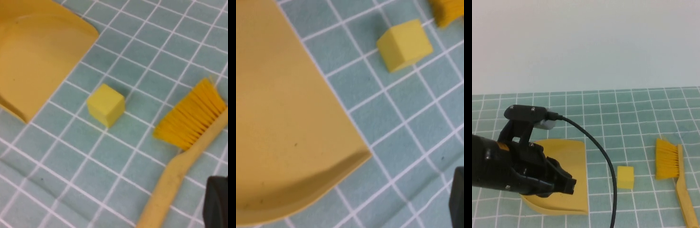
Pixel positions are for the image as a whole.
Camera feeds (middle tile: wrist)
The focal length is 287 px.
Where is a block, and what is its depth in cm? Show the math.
Position in the image: (405, 45)
Endpoints: (381, 55), (426, 34)
Apparent size = √((426 - 381)² + (55 - 34)²) = 50 px
True size ≈ 4.8 cm
Depth = focal length × true size / apparent size = 287 × 4.8 / 50 = 27.6 cm
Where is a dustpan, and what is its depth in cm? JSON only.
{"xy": [273, 119], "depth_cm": 25.1}
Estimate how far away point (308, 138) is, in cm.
25.8
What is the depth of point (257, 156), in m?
0.24
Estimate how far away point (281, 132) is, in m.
0.25
